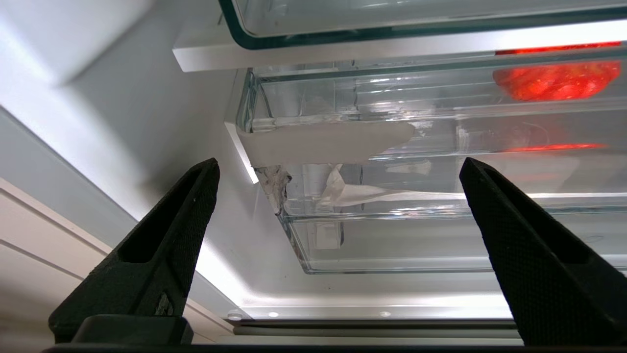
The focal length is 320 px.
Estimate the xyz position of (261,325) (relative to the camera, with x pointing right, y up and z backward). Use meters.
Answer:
(-0.045, -0.125, -0.263)

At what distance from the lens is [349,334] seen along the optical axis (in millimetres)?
249

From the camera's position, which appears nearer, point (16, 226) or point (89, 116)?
point (89, 116)

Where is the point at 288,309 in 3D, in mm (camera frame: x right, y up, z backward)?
(-20, -101, -238)

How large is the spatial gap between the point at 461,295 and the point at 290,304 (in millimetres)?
119

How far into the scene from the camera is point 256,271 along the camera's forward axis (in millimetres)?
221

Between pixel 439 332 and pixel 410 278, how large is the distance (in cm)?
6.3

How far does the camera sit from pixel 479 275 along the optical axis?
216 mm

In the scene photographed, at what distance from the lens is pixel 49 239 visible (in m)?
0.201

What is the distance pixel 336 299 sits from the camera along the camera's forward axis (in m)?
0.225

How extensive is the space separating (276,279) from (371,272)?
68 mm

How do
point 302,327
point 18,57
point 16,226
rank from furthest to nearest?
point 302,327
point 16,226
point 18,57

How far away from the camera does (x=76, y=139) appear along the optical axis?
0.100 metres

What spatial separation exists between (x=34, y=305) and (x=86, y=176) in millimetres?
339

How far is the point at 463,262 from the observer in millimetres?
221

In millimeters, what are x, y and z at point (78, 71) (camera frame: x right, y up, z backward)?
(-65, 28, -87)

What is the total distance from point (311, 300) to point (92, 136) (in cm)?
17.5

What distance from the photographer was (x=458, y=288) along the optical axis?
0.705 feet

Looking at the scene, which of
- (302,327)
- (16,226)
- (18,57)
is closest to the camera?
(18,57)

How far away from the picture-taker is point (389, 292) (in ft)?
0.720

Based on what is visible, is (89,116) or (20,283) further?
(20,283)

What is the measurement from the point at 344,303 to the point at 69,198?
17.9 centimetres

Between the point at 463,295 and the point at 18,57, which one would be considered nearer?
the point at 18,57
